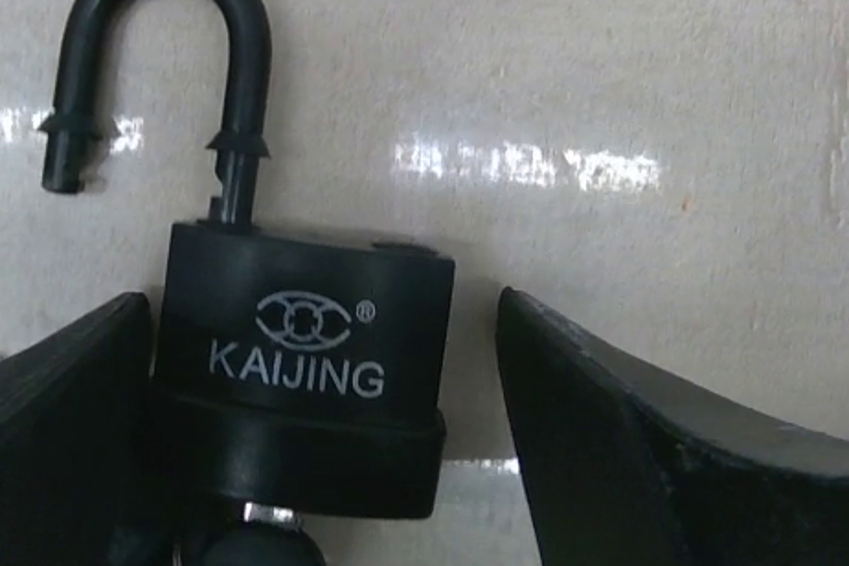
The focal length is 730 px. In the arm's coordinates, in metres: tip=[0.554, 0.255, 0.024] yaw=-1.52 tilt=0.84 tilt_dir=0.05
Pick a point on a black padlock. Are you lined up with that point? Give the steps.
Black padlock: pixel (294, 392)
Spot straight below the gripper: (320, 307)
Offset right in the image: about -0.005 m
Offset up in the image: about -0.012 m
Image right, in the arm's axes = (cos(yaw), sin(yaw)) = (cos(-1.52), sin(-1.52)) = (0.051, -0.999)
Image up, in the arm's axes = (-sin(yaw), cos(yaw)) = (0.999, 0.051)
Move = offset right * image right + offset up * image up = -0.005 * (0.051, -0.999) + (-0.012) * (0.999, 0.051) = (-0.012, 0.004) m
Target = tip + move = (0.554, 0.255) + (-0.012, 0.004) = (0.542, 0.259) m
Length of the move = sqrt((-0.012)^2 + 0.004^2) = 0.013 m
Lined up (within 0.02 m)? 0.013 < 0.02, so yes
